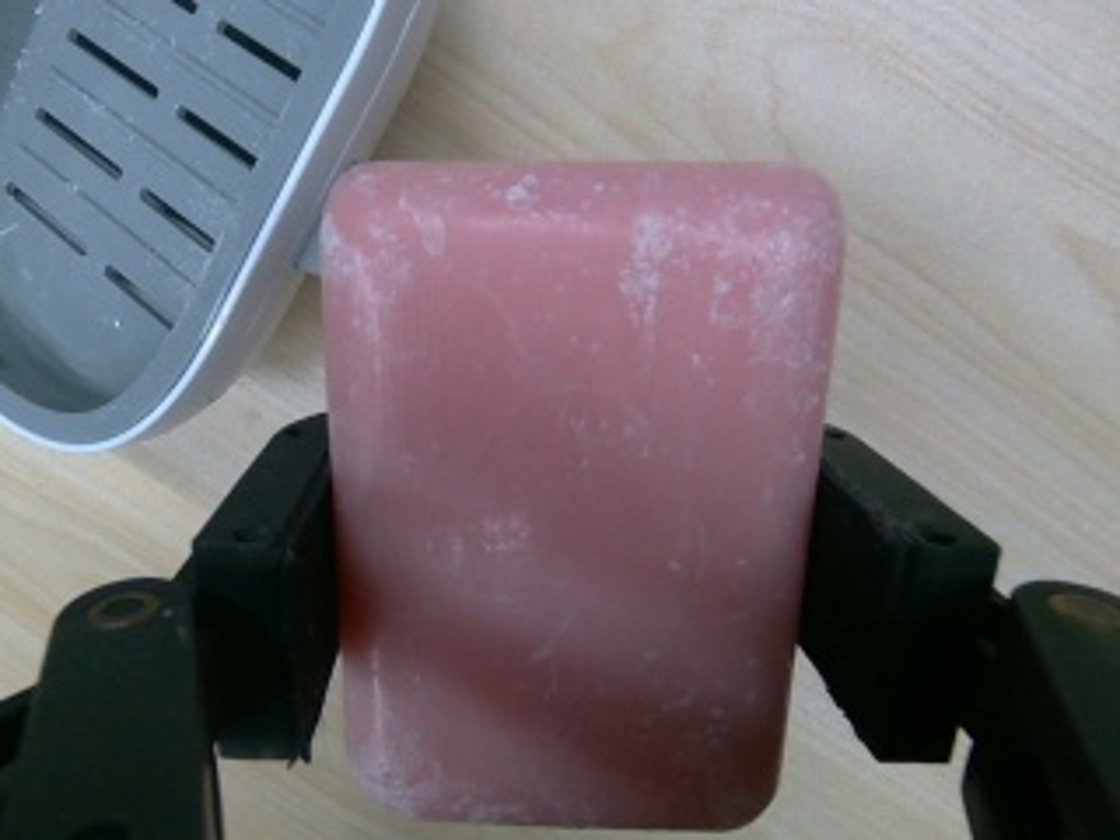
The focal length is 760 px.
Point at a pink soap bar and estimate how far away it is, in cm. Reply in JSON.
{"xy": [582, 309], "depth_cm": 7.2}
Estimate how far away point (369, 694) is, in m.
0.085
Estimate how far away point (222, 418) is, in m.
0.188
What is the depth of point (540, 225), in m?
0.071
